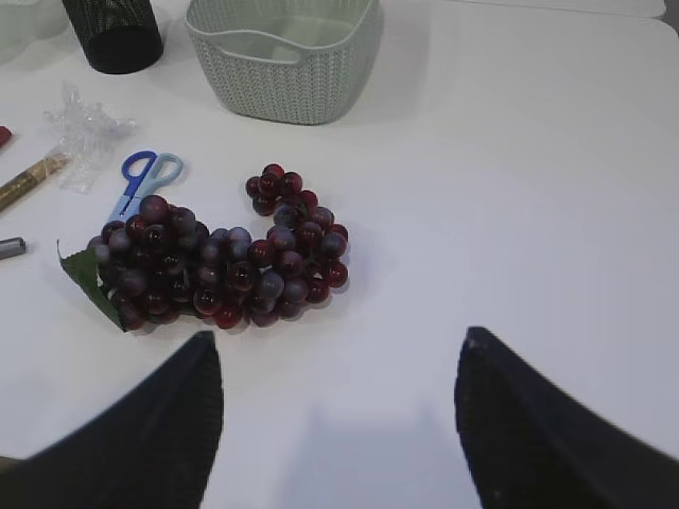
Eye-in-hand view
Where is the grape located at column 154, row 209 left-right relative to the gripper fingers, and how far?
[1] 11.2 cm left
[2] 11.2 cm right
[1]

Left or right: which way must the jaws travel to line up with the basket located at column 281, row 60?
[1] right
[2] left
[2]

Does the hand have to go higher or lower in its camera image to point at the basket located at column 281, row 60?
[1] down
[2] up
[2]

